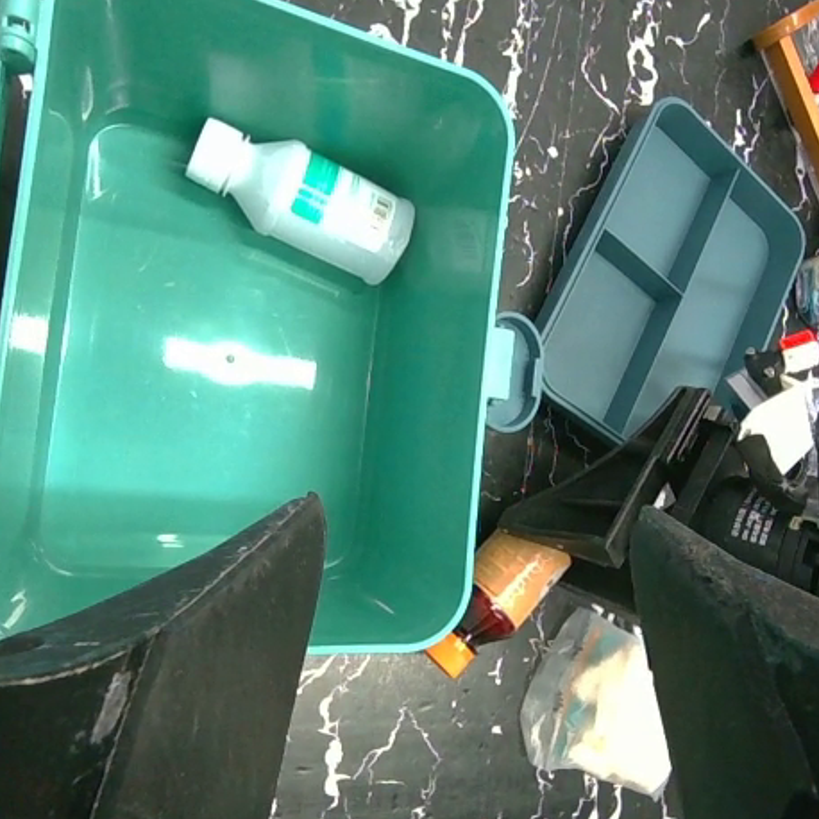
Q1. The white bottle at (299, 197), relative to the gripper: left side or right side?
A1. left

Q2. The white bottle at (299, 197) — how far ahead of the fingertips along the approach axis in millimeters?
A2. roughly 194 millimeters

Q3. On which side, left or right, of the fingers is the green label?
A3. left

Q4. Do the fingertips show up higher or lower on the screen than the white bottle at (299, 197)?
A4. lower

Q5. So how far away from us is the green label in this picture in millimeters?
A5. roughly 314 millimeters

